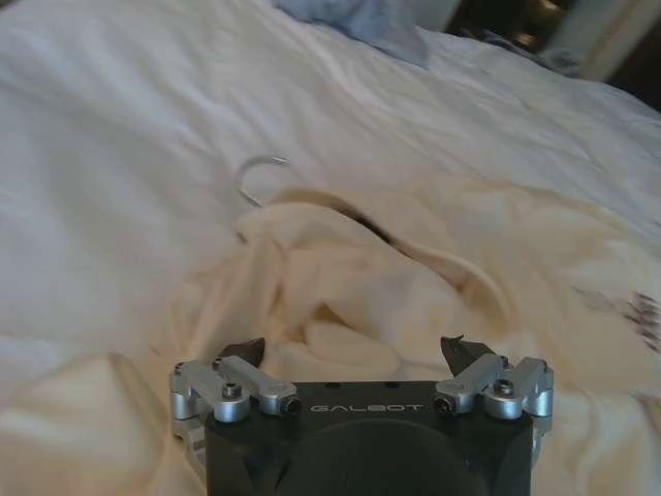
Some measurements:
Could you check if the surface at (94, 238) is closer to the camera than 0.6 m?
Yes
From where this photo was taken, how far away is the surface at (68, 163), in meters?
About 0.283 m
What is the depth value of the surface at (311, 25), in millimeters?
About 818 mm
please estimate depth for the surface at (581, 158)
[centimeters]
About 85.7 cm
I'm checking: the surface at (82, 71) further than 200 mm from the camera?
Yes
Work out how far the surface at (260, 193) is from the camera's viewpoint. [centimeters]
About 35.4 cm
